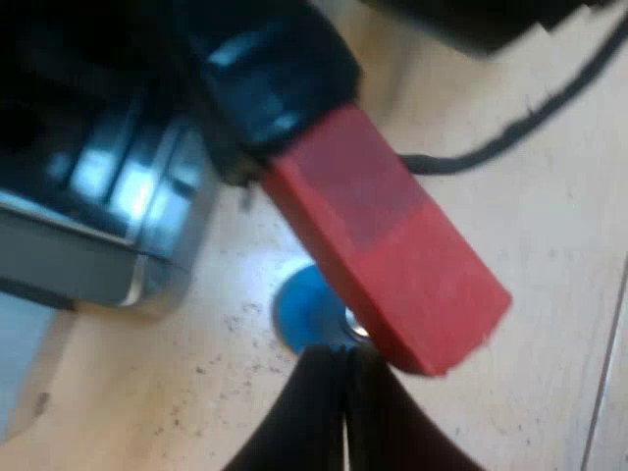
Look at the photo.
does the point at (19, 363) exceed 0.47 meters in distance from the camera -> no
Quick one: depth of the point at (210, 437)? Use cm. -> Depth: 27.2 centimeters.
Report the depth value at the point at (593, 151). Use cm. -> 34.4 centimeters from the camera.
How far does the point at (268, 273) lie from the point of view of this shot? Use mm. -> 289 millimeters or so.
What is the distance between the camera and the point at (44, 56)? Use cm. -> Its depth is about 22.3 centimeters.
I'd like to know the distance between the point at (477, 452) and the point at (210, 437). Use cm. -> Approximately 13.4 centimeters.
